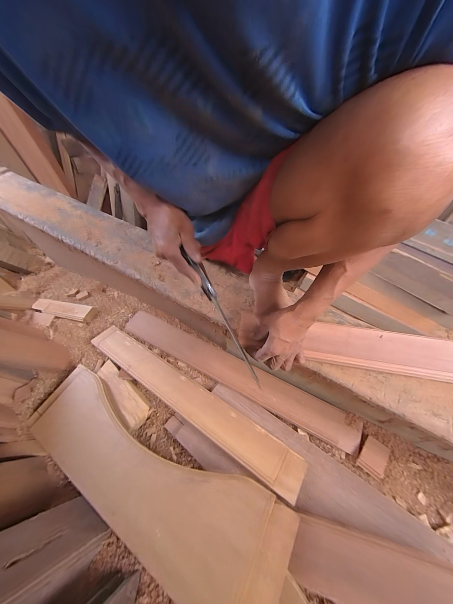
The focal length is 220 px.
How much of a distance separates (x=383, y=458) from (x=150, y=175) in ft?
2.416

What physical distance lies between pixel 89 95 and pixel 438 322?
1.420 m

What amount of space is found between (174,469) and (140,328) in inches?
17.44

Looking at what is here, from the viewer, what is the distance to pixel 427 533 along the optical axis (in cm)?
41.4

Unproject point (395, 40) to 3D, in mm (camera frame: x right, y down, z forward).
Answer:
(115, -177, 154)

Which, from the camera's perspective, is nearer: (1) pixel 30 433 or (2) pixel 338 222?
(2) pixel 338 222

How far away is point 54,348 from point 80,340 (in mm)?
430

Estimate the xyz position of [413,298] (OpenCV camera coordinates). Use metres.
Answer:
(0.865, -0.013, 1.031)

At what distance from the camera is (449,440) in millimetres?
402

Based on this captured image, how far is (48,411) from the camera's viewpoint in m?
0.615

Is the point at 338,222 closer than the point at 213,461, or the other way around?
the point at 338,222

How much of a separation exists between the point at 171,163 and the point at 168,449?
639 mm

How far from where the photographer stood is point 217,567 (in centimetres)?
35.2

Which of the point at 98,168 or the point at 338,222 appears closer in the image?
the point at 338,222

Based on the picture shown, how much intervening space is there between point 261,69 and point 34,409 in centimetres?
92.7

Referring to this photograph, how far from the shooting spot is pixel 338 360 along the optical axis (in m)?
0.456

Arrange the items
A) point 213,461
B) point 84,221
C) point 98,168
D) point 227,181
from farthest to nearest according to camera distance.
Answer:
point 98,168 → point 84,221 → point 213,461 → point 227,181

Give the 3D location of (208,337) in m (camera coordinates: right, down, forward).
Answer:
(-0.060, 0.120, 0.732)

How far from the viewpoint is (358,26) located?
15.2 cm

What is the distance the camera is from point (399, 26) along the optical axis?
0.486ft

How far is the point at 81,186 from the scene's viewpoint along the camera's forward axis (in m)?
1.926

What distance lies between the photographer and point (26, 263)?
1308mm

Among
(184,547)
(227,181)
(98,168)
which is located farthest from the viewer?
(98,168)
